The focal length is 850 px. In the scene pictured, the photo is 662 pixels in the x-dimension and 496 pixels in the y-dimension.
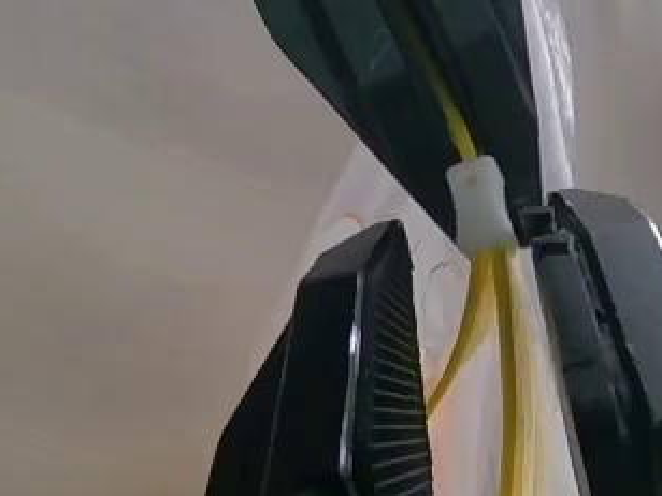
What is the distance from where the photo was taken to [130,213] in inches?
8.27

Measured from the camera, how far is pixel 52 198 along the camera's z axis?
19.8 cm

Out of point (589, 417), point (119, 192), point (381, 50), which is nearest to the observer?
point (589, 417)

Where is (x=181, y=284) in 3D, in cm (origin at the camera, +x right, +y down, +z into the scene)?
(-3.6, 0.9, 21.5)

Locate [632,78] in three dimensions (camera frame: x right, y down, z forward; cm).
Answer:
(16.0, -8.9, 43.0)

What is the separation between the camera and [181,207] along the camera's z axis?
0.221 m

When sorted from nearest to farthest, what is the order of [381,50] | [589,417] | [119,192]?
1. [589,417]
2. [381,50]
3. [119,192]

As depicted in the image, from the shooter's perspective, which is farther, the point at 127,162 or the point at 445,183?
the point at 127,162

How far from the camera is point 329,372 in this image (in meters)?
0.075

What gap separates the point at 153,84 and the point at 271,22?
11.8 cm

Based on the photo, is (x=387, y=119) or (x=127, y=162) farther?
(x=127, y=162)

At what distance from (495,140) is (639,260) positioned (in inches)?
1.65

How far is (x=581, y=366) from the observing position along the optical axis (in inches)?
2.69

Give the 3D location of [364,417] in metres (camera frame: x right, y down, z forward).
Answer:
(0.003, 0.014, 0.072)

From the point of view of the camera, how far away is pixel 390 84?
0.111m

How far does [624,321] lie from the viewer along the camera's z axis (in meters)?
0.067

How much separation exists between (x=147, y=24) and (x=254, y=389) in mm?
174

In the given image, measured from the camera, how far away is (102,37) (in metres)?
0.218

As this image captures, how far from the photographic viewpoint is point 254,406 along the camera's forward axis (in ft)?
0.246

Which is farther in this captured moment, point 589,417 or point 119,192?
point 119,192

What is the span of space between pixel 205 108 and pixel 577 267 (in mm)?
173

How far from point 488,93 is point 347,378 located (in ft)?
0.172

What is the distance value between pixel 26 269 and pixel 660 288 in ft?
0.497
